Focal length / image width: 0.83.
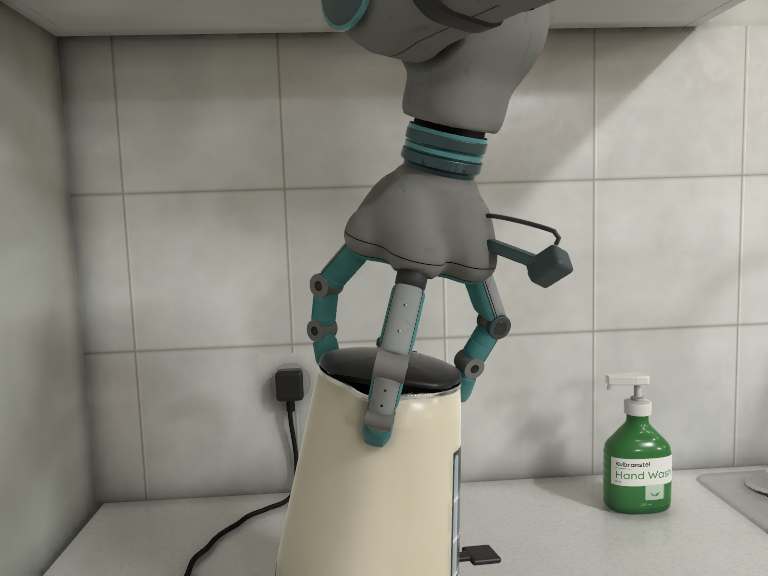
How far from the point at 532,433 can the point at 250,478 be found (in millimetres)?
382

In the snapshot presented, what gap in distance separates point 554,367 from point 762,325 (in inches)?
11.47

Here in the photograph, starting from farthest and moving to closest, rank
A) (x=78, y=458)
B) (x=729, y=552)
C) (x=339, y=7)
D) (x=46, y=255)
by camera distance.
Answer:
(x=78, y=458) → (x=46, y=255) → (x=729, y=552) → (x=339, y=7)

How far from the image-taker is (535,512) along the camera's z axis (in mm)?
771

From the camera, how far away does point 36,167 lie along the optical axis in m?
0.707

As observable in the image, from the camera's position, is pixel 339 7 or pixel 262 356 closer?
pixel 339 7

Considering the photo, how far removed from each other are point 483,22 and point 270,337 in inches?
21.91

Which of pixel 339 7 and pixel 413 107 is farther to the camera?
pixel 413 107

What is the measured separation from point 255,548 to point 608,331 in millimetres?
520

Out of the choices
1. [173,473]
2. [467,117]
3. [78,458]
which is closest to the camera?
[467,117]

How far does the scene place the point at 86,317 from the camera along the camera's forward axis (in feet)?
2.654

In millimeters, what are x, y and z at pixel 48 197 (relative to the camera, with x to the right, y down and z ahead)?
(-386, -104, 733)

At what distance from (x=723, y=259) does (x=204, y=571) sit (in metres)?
0.747

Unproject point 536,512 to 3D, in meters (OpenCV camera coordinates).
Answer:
(0.184, 0.271, 0.771)

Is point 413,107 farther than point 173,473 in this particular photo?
No

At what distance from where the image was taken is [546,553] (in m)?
0.677

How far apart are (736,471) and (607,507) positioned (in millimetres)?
233

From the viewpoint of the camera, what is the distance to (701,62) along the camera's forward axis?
2.698 ft

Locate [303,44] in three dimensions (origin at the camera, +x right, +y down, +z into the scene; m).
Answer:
(-0.100, -0.301, 0.790)

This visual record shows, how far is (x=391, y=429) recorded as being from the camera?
1.483 feet

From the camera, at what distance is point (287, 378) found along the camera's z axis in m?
0.808

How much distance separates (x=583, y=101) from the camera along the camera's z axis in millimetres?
818

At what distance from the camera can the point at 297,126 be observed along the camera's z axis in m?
0.800
